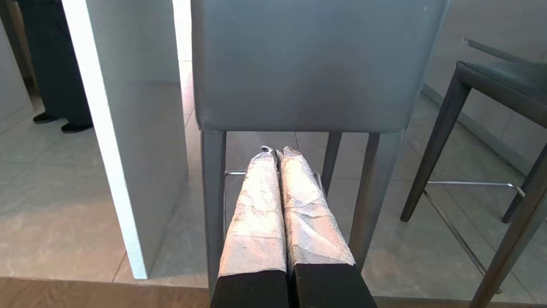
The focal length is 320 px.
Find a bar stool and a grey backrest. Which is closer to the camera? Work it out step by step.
Bar stool: pixel (522, 84), depth ≈ 72.3 cm
Grey backrest: pixel (309, 62), depth ≈ 50.2 cm
Comparison: 50.2 < 72.3
Closer: grey backrest
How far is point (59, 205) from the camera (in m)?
1.204
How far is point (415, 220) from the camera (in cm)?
120.4
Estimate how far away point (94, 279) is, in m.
0.933
